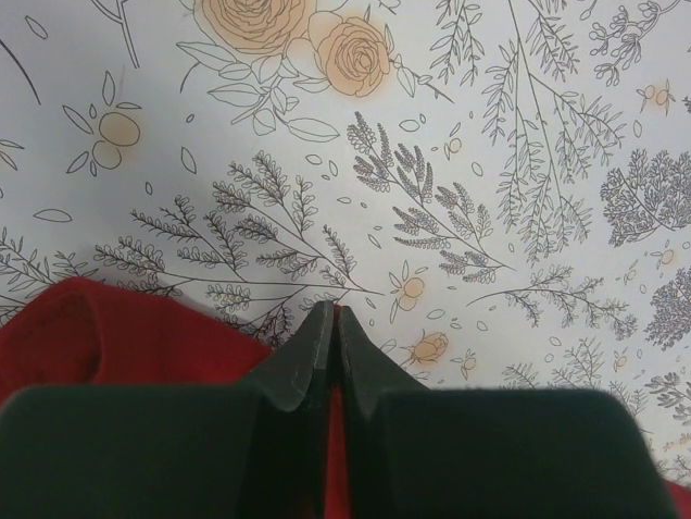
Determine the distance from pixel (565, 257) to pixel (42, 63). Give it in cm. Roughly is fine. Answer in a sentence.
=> The straight-line distance between pixel (565, 257) and pixel (42, 63) is 24 cm.
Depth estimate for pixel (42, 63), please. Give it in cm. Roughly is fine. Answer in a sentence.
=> From the viewpoint of this photo, pixel (42, 63) is 13 cm away.
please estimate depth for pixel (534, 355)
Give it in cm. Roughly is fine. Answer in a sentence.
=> From the viewpoint of this photo, pixel (534, 355) is 25 cm away.
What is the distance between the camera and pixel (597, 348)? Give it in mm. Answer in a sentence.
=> Pixel (597, 348) appears at a camera distance of 263 mm.
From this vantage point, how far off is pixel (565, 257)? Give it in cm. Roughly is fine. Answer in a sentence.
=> From the viewpoint of this photo, pixel (565, 257) is 23 cm away.
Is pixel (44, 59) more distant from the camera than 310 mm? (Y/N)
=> N
